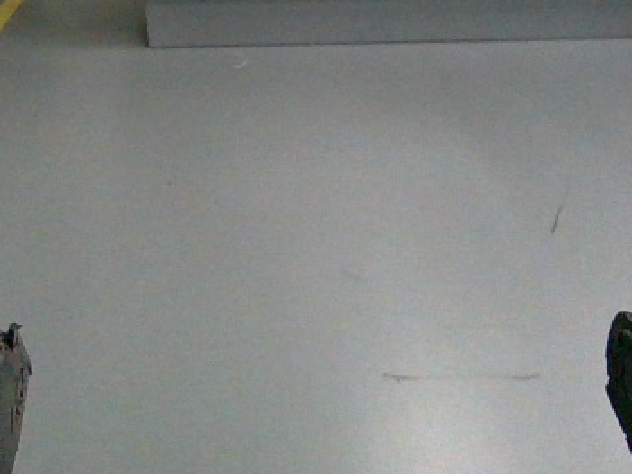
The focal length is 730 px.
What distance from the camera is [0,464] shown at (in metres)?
0.091

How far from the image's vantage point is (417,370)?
2.970ft

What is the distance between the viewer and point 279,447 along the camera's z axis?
0.805m

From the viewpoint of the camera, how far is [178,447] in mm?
802

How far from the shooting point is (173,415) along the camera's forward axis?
2.738 feet

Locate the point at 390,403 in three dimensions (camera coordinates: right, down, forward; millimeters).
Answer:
(83, 190, 864)

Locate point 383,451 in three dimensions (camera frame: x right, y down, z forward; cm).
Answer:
(7.0, 23.0, 81.1)

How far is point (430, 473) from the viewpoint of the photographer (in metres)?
0.792

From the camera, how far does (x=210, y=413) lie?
0.840m

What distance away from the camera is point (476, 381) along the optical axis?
35.43 inches

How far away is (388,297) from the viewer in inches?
39.79
